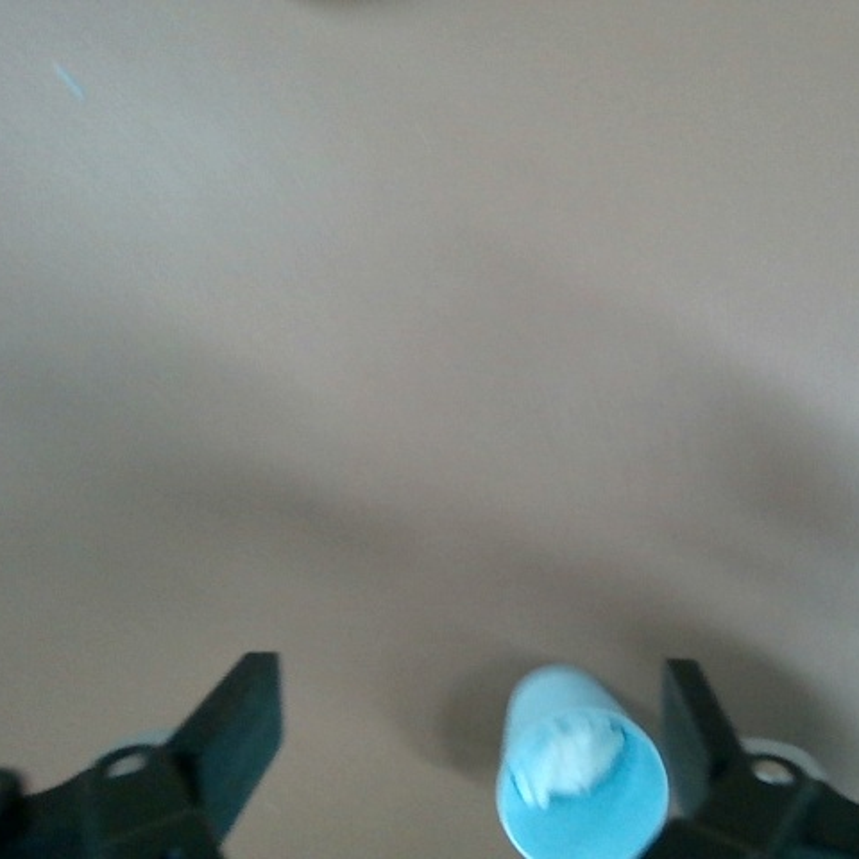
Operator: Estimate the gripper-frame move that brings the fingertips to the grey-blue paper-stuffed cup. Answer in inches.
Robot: 2 inches right; 5 inches down; 7 inches forward
